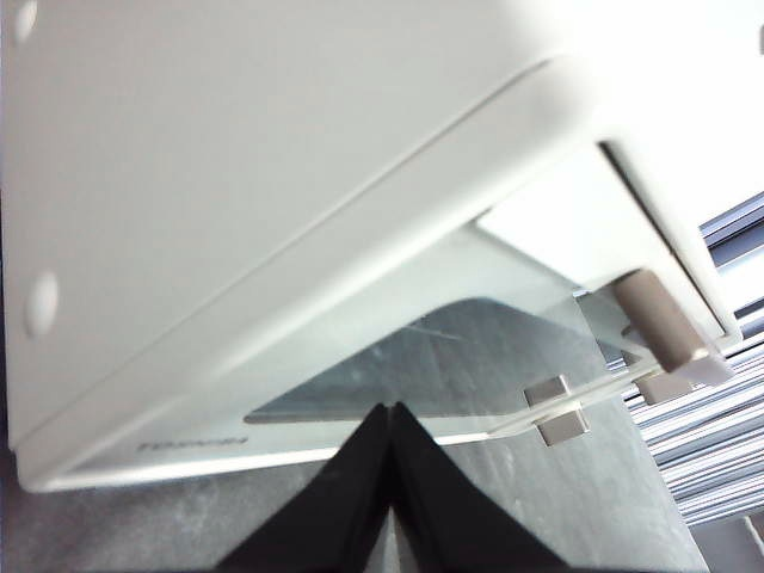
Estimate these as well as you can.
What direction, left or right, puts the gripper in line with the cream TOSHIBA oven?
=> Left.
